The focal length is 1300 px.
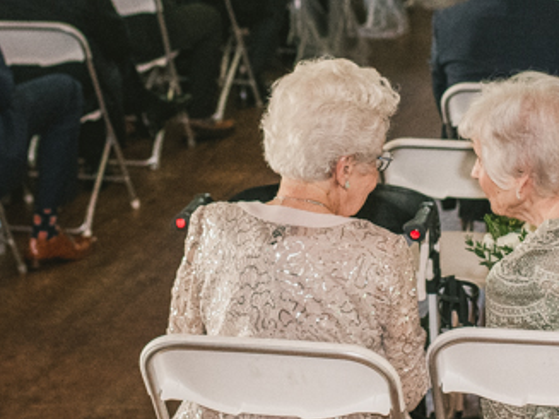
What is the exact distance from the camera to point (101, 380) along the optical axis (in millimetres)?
4338

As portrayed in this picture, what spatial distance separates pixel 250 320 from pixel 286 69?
5993 millimetres

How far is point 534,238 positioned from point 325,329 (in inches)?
17.6

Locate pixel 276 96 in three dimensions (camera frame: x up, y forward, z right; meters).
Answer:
(0.23, 2.71, -0.01)

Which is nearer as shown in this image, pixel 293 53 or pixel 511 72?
pixel 511 72

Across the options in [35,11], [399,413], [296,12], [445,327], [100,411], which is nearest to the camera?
[399,413]

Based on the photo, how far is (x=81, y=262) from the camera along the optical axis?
541 cm

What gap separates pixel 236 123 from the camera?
716 centimetres

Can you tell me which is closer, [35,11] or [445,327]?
[445,327]

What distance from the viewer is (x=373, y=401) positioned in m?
2.39

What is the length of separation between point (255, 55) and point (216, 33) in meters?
0.57

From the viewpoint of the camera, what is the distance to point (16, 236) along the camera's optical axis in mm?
5775

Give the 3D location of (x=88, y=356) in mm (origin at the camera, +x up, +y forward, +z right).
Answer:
(-507, 4529, -654)

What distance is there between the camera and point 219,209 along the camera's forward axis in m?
2.63

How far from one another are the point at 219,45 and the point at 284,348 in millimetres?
4957

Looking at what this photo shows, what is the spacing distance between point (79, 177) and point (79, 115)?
0.77 meters

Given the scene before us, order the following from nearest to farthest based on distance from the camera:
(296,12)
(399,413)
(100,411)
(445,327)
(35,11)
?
1. (399,413)
2. (445,327)
3. (100,411)
4. (35,11)
5. (296,12)

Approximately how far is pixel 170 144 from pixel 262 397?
4.48 m

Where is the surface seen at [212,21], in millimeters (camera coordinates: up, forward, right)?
(990, 6958, -345)

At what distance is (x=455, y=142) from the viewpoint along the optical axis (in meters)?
3.65

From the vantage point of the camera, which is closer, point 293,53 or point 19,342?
point 19,342

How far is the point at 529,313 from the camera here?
251cm

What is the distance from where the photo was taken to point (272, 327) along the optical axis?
8.37ft
